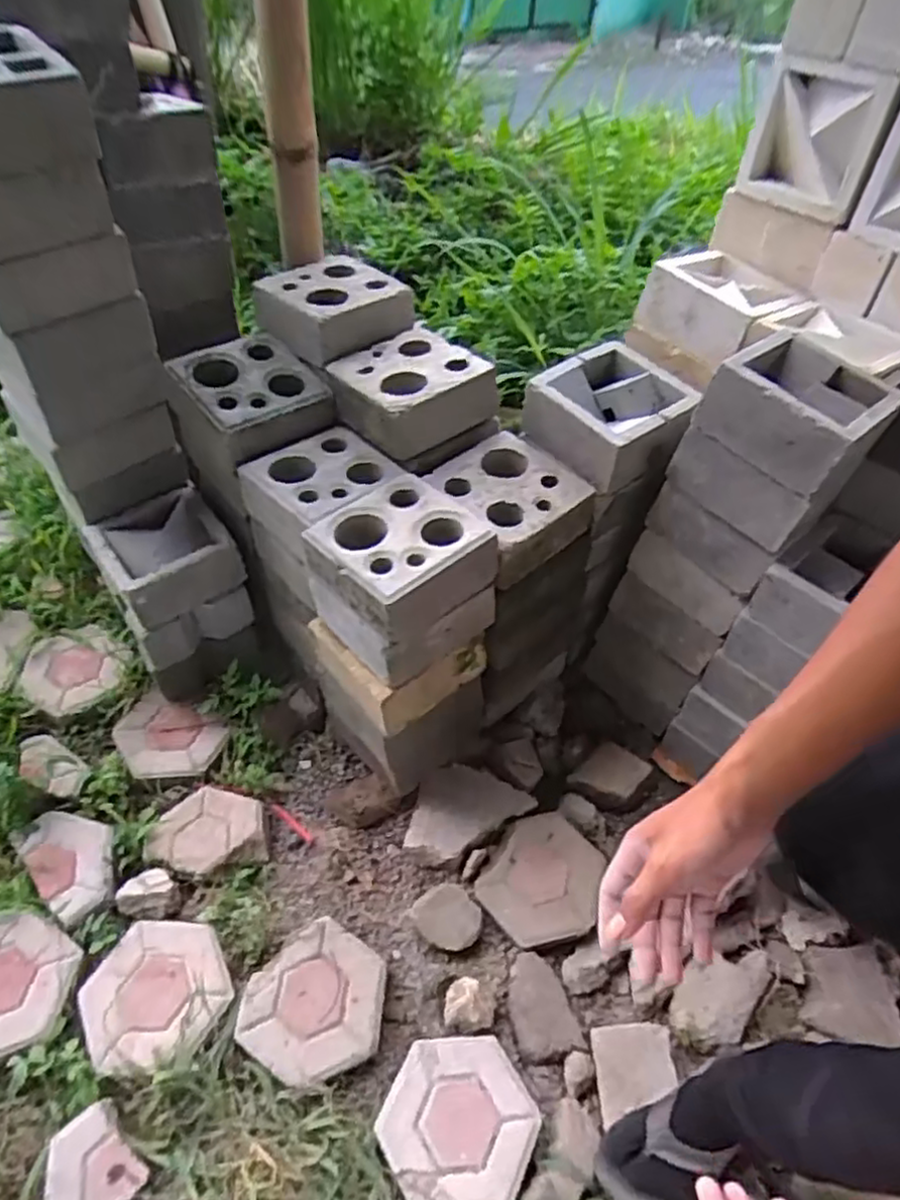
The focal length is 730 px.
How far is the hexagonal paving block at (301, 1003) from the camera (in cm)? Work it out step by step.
Endpoints: (375, 952), (262, 1066)
Real size ≈ 23.3 cm
Apparent size = √((375 - 262)² + (1066 - 952)²) = 161 px
Distance = focal length × real size / apparent size = 730 × 23.3 / 161 = 105.6 cm
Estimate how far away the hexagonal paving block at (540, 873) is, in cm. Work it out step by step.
Endpoints: (503, 843), (592, 929)
Real size ≈ 20.0 cm
Apparent size = √((592 - 503)² + (929 - 843)²) = 124 px
Distance = focal length × real size / apparent size = 730 × 20.0 / 124 = 117.7 cm
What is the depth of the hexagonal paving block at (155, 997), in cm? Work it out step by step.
Endpoints: (77, 996), (234, 996)
Real size ≈ 22.6 cm
Apparent size = 234 - 77 = 157 px
Distance = focal length × real size / apparent size = 730 × 22.6 / 157 = 105.1 cm
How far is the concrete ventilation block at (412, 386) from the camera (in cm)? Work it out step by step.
Endpoints: (346, 425), (489, 361)
Real size ≈ 25.3 cm
Apparent size = √((489 - 346)² + (425 - 361)²) = 157 px
Distance = focal length × real size / apparent size = 730 × 25.3 / 157 = 117.6 cm
